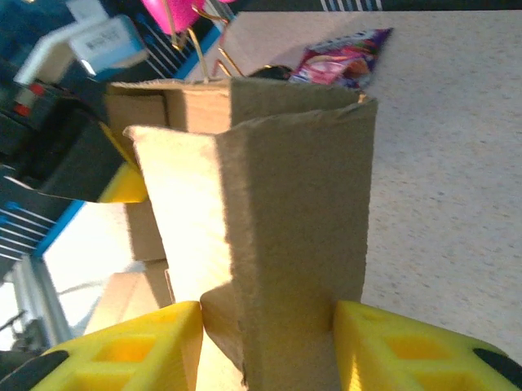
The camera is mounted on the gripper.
the purple packet at x=342, y=61 left/right of gripper = Right
camera range to the purple packet at x=342, y=61 = 17 inches
